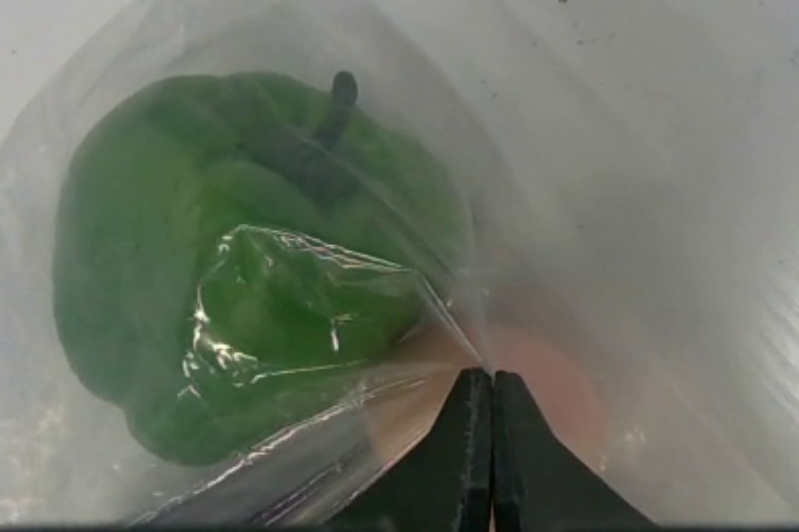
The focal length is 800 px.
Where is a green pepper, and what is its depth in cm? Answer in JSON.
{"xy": [255, 239], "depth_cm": 14.5}
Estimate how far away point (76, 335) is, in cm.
16.2
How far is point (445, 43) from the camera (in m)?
0.20
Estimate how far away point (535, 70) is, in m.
0.20
